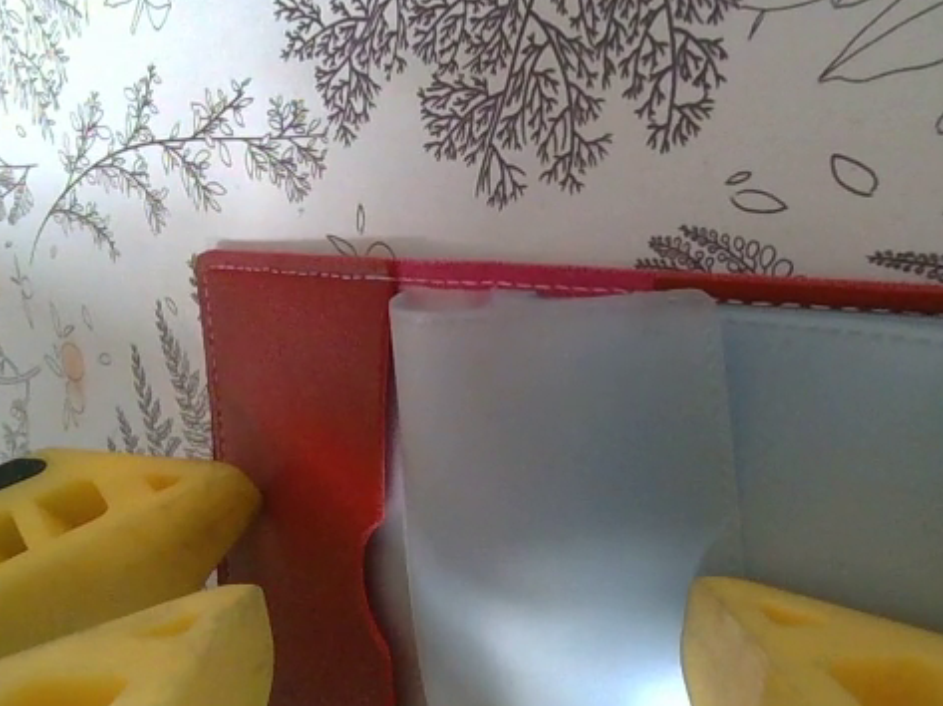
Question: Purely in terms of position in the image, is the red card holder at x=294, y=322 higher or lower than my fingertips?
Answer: In the image, the red card holder at x=294, y=322 appears higher than the fingertips.

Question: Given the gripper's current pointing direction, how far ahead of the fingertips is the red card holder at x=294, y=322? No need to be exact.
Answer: The forward distance from the fingertips along the gripper's pointing direction to the red card holder at x=294, y=322 is 6 cm.

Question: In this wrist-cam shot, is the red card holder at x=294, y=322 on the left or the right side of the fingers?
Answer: To center on the red card holder at x=294, y=322, the arm must translate left.

